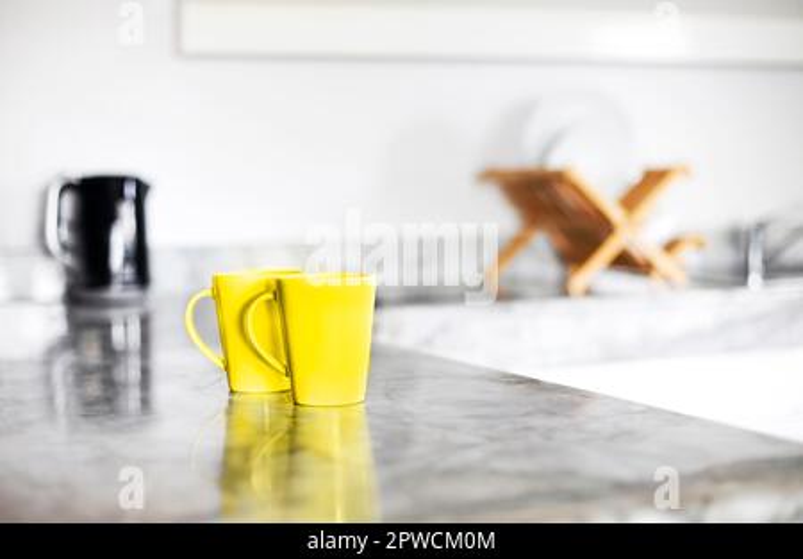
Which object is bigger overall: the yellow mug located at (327, 334) or the white plate located at (582, 140)?
Answer:
the white plate
Would you say the yellow mug located at (327, 334) is wider than 0.39ft? (Y/N)
Answer:
N
Could you tell me whether the black electric kettle located at (99, 236) would fit into a gap 1ft wide? (Y/N)
Answer:
Y
